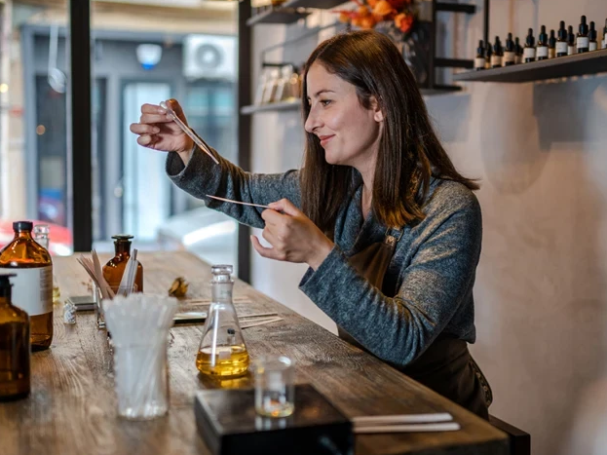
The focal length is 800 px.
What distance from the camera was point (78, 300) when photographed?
195 cm

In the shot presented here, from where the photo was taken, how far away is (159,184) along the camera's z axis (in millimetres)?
5825

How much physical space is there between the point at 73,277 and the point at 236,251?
271cm

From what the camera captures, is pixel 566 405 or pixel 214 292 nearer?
pixel 214 292

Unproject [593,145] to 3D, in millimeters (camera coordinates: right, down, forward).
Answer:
(846, -239, 2281)

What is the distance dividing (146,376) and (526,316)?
1.81 m

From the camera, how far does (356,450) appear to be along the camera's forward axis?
38.3 inches

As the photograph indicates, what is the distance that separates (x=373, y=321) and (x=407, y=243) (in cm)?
31

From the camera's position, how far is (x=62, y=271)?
8.45 feet

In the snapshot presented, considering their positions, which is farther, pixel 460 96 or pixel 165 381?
pixel 460 96

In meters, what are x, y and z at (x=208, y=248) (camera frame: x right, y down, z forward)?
(-0.65, 0.15, 5.55)

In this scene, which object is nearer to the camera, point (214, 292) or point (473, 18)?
point (214, 292)

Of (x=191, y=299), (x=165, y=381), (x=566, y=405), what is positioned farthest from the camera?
(x=566, y=405)

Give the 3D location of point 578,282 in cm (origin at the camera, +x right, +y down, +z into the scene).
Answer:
(83, 16, 236)

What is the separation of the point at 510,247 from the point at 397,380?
1529 mm

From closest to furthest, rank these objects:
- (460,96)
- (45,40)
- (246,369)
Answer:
1. (246,369)
2. (460,96)
3. (45,40)

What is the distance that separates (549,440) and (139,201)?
3872 millimetres

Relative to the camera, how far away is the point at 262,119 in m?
4.88

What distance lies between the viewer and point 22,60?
4.53 metres

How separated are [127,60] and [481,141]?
328 cm

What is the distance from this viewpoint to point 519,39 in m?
2.54

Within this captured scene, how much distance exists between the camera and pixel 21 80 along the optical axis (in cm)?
457

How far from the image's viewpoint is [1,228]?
4556 millimetres
